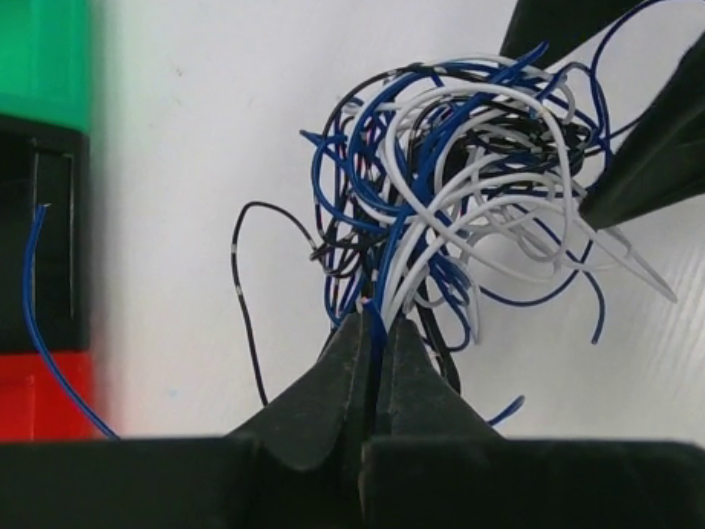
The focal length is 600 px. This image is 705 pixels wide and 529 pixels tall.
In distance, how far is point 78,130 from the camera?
341 millimetres

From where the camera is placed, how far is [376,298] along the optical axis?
0.14m

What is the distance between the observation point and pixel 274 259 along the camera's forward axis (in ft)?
1.11

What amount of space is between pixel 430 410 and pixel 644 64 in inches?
11.97

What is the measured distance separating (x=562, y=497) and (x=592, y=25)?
0.19m

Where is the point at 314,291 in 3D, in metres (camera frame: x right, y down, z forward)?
(-0.020, 0.015, 0.329)

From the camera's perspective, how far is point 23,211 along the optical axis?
1.222 ft

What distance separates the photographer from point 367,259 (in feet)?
0.51

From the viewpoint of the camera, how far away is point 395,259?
140mm

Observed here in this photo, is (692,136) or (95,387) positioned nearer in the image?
(692,136)

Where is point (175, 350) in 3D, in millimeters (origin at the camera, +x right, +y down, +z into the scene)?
(-97, 48, 340)

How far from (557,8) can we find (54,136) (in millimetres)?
270

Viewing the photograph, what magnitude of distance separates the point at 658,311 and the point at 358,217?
0.672 feet

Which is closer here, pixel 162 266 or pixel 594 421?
pixel 594 421

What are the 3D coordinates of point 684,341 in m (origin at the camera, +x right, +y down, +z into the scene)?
(0.167, 0.039, 0.286)

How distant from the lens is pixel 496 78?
148 mm

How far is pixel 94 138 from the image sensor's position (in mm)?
374

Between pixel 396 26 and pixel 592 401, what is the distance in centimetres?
23.5

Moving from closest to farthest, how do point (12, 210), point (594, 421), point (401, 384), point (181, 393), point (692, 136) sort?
point (401, 384), point (692, 136), point (594, 421), point (181, 393), point (12, 210)

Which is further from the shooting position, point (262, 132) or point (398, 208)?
point (262, 132)

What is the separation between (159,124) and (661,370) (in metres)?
0.31

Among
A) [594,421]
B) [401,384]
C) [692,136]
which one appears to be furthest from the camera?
[594,421]

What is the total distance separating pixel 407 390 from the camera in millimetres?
93
